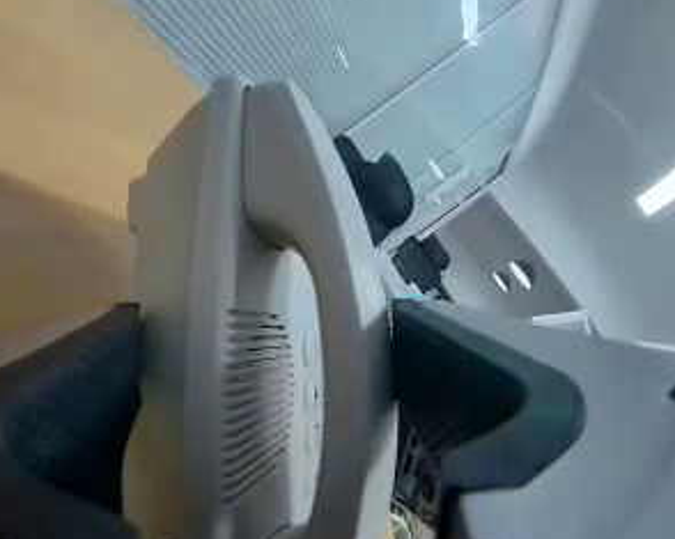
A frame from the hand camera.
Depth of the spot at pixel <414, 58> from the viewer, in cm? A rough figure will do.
117 centimetres

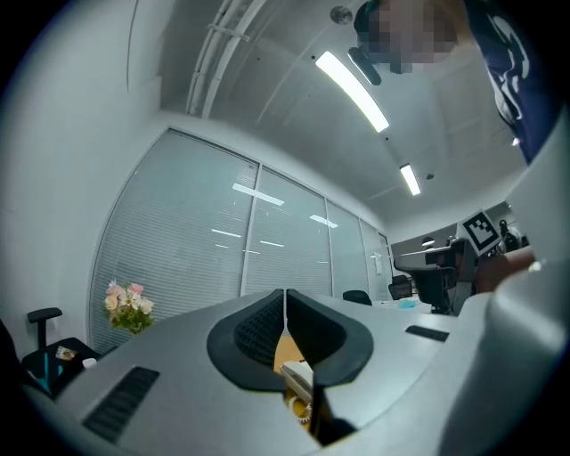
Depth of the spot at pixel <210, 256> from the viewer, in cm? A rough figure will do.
90 centimetres

